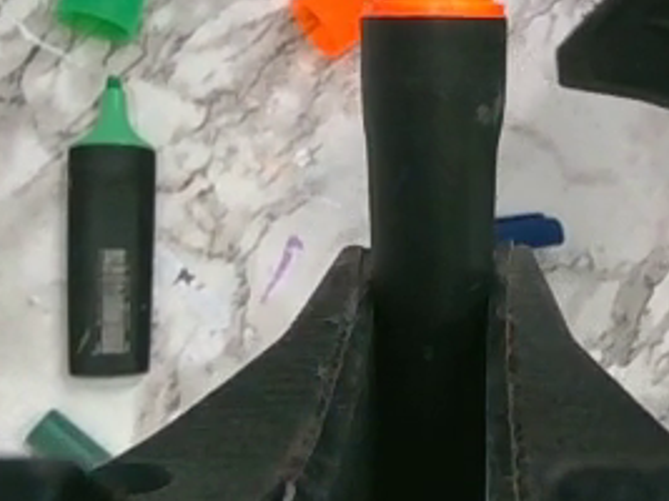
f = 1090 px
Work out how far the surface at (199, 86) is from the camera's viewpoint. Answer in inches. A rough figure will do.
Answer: The estimated depth of the surface at (199, 86) from the camera is 16in.
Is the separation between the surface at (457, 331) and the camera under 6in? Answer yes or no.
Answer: yes
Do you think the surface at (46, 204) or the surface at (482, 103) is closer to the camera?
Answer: Between the surface at (482, 103) and the surface at (46, 204), the nearer to the camera turns out to be the surface at (482, 103).
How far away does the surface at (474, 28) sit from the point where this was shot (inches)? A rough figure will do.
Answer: Looking through the camera, the surface at (474, 28) is about 5in away.
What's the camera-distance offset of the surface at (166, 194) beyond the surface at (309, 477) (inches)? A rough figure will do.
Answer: In this image, the surface at (166, 194) is behind the surface at (309, 477) by roughly 12in.
